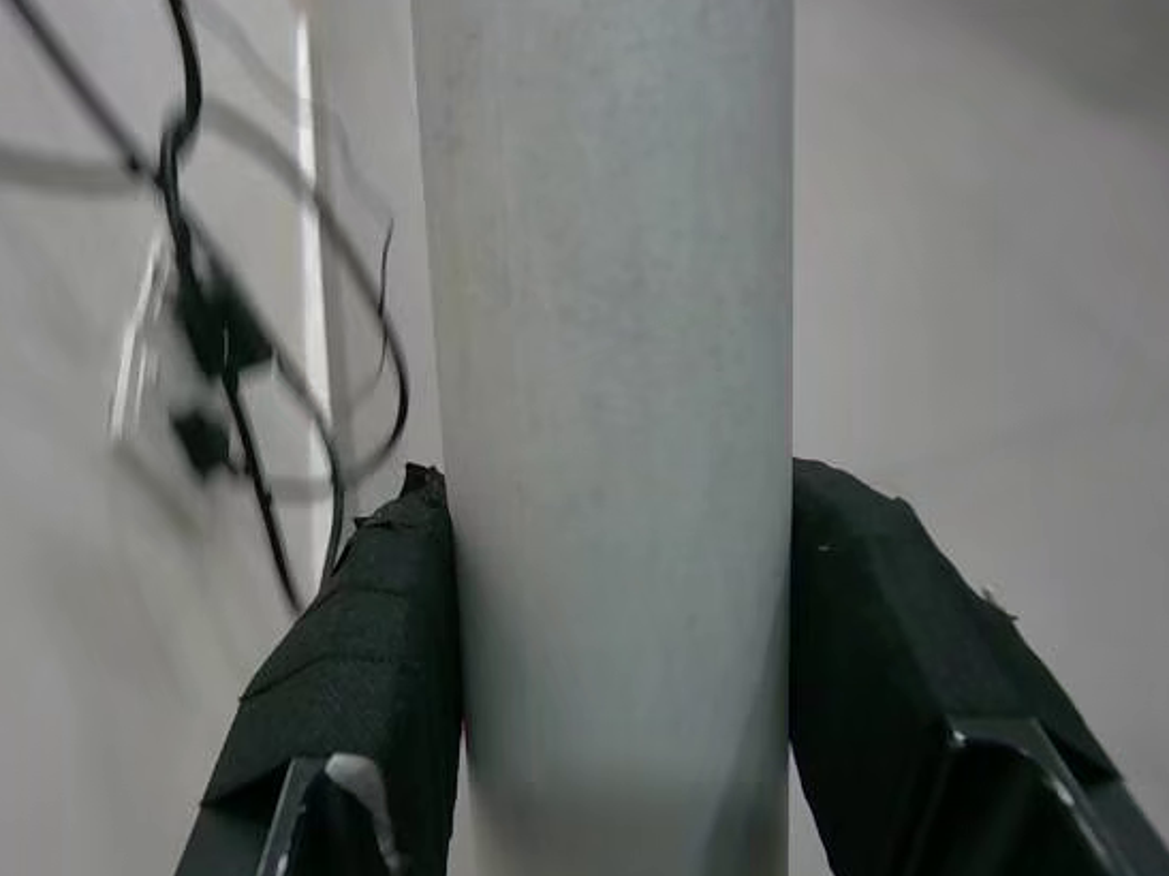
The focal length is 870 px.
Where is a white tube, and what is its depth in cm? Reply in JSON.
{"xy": [603, 33], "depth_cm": 6.9}
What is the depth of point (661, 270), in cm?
7.1
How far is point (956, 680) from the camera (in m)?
0.06
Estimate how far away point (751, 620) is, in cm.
7.8
